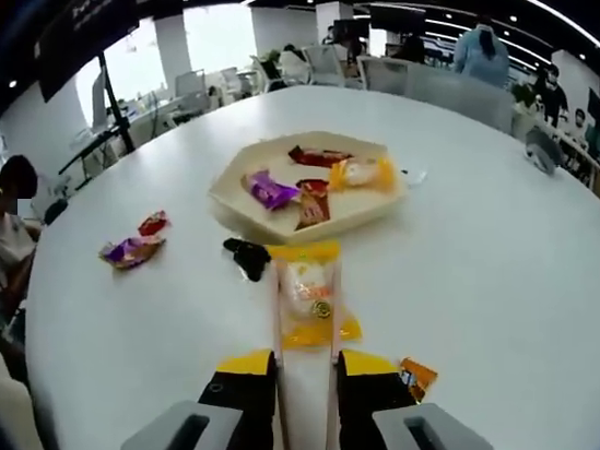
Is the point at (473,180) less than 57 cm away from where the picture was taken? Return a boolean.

true

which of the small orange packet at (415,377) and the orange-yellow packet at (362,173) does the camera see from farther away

The orange-yellow packet, it's more distant.

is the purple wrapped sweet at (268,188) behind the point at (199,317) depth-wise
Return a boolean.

true

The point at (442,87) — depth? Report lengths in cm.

Roughly 65.5 cm from the viewpoint.

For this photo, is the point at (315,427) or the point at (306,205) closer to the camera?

The point at (315,427).

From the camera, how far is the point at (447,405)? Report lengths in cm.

Roughly 8.9 cm from the viewpoint.

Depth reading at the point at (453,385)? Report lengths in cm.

That's 9.9 cm.

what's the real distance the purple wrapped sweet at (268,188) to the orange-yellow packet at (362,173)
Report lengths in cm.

About 10.2 cm, straight-line.

